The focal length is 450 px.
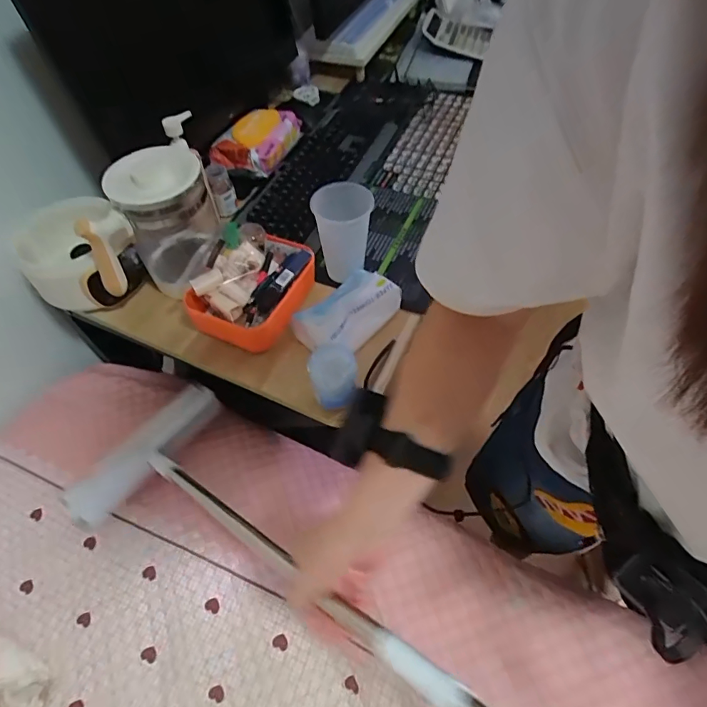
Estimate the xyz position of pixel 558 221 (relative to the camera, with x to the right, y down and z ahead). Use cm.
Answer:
(9.9, -6.5, 22.4)

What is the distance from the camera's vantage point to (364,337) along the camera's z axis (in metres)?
0.634

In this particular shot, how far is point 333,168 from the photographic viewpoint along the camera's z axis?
0.844 m

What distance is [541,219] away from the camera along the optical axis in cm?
22.9

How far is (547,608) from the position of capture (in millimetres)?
612

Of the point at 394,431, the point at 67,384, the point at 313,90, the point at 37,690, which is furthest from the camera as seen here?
the point at 313,90

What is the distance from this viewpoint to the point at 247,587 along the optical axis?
0.615 m

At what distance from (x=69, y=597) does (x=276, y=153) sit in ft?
2.589

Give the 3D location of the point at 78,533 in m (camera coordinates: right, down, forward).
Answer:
(-0.404, 0.262, 0.649)

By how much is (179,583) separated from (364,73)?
1117mm

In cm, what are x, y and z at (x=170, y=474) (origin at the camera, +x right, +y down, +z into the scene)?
(-25.6, 16.8, 62.2)

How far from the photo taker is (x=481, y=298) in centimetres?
28.4

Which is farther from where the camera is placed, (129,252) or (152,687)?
(129,252)

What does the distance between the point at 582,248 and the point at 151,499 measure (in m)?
0.667

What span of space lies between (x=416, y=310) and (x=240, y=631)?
499 millimetres

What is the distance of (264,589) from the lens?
611mm

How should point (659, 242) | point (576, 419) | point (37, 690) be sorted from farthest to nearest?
point (37, 690) > point (576, 419) > point (659, 242)

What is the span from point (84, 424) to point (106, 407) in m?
0.044

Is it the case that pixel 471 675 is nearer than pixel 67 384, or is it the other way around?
pixel 471 675

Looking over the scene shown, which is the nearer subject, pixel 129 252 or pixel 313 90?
pixel 129 252

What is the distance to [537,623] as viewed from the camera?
0.603 metres

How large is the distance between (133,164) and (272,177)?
30.5 centimetres

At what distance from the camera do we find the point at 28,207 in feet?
2.790
